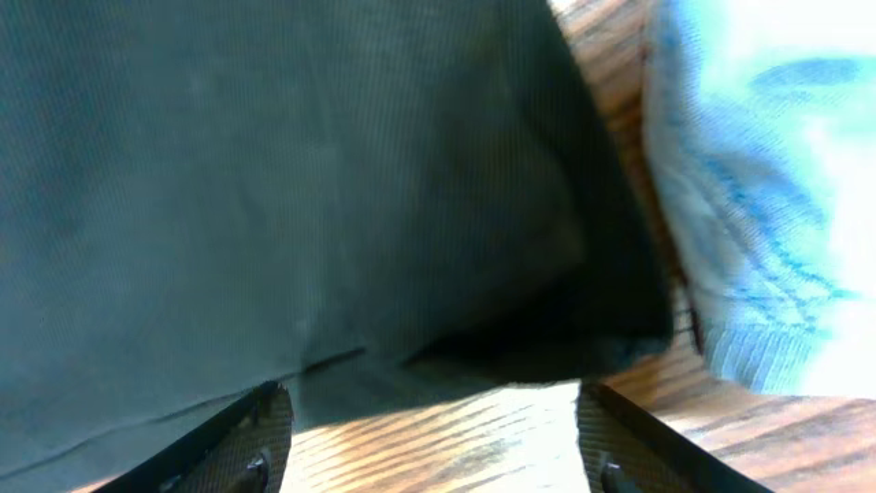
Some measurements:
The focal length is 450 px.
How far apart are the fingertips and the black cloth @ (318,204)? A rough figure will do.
2 in

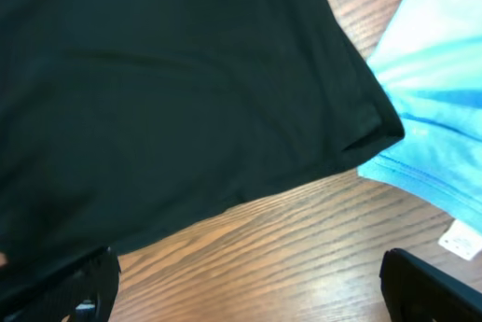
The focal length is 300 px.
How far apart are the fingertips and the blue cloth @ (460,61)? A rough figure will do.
9 in

